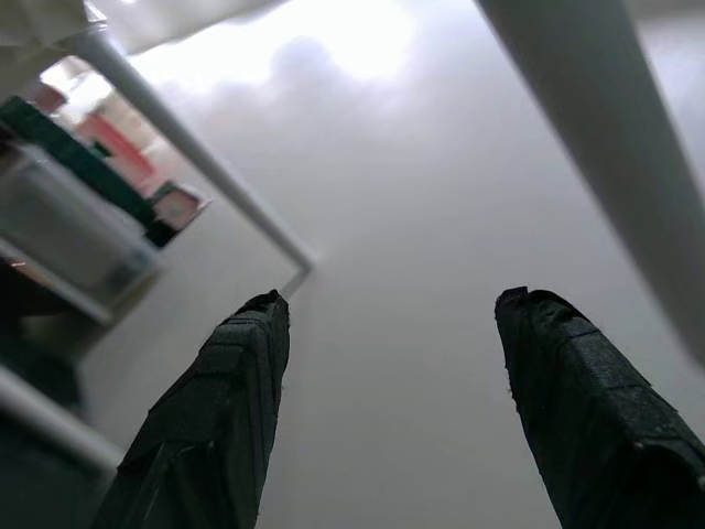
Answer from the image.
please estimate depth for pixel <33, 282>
Maybe 34 inches.
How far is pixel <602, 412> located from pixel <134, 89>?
About 27 inches, straight-line.
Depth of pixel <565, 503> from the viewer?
3 inches.
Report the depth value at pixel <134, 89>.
Its depth is about 24 inches.
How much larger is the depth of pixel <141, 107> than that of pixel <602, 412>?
Looks like 22 inches.
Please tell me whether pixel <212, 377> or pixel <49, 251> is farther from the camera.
I think pixel <49, 251>.
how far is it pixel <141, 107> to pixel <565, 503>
Close to 28 inches.
